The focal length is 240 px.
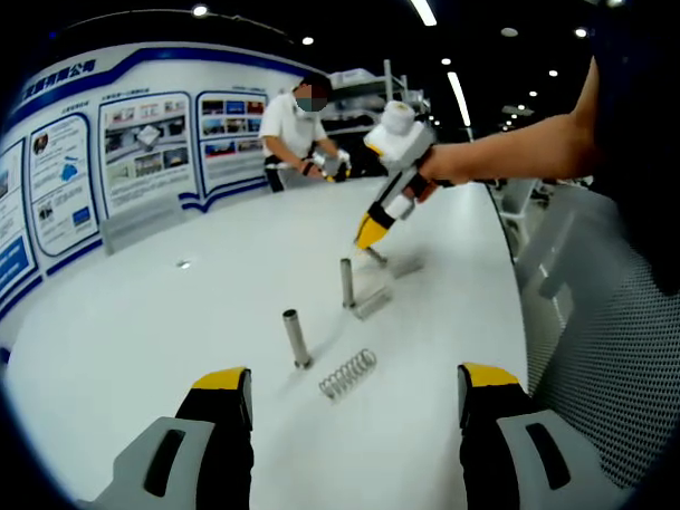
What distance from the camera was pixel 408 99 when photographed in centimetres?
246.8

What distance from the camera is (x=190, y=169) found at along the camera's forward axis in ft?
5.856

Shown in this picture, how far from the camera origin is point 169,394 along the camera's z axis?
0.147 metres

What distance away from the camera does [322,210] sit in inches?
29.58

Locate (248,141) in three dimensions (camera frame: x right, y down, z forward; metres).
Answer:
(-1.018, -1.253, 2.259)

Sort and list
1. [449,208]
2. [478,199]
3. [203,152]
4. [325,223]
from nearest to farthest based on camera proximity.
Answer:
1. [325,223]
2. [449,208]
3. [478,199]
4. [203,152]

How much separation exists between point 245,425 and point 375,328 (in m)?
0.176

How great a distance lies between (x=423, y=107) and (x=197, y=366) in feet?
11.662

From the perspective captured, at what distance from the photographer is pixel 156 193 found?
1.556m

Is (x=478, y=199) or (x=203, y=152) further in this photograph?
(x=203, y=152)

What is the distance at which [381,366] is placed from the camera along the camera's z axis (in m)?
0.183

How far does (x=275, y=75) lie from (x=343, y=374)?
3239 mm

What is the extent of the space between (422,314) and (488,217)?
503 mm

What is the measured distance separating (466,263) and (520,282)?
0.322 feet

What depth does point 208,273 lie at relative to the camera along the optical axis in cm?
38.0

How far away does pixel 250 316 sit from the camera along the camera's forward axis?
262mm

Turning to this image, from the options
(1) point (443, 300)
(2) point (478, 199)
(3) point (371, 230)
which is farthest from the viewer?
(2) point (478, 199)

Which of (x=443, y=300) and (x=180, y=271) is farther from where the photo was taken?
(x=180, y=271)

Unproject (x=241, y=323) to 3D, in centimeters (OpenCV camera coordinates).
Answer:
(-11.4, 7.8, 25.0)

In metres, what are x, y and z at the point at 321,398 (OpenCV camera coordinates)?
(-0.016, 0.110, 0.157)

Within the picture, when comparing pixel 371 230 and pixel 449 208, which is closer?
pixel 371 230

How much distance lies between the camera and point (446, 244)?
0.413m

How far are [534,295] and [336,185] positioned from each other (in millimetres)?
1231
